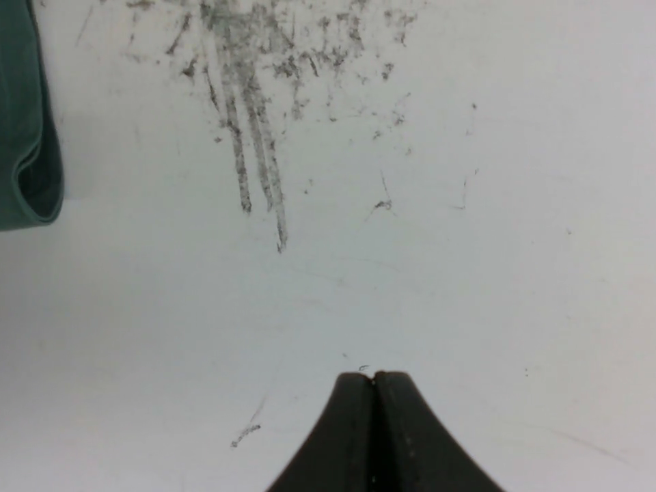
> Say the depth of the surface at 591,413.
Its depth is about 249 mm.
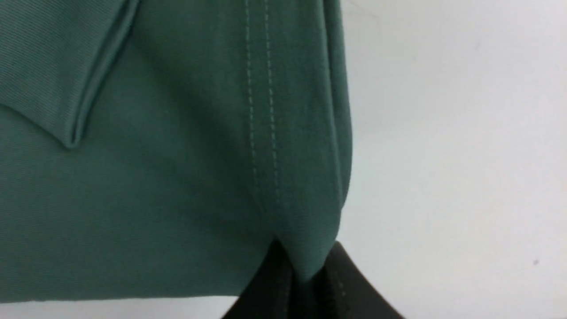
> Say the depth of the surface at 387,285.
Its depth is about 191 mm.
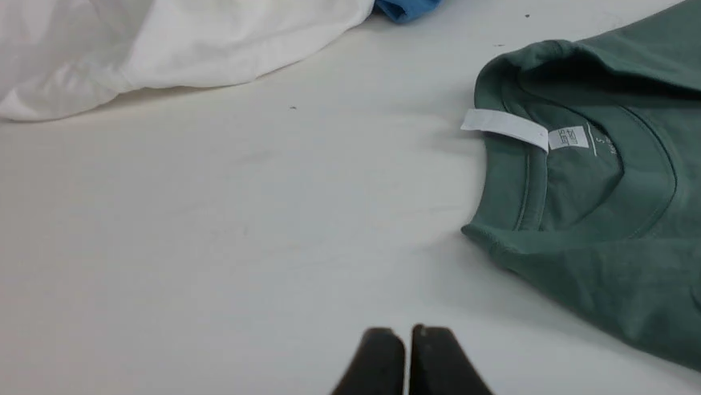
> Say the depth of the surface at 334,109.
Its depth is about 415 mm.
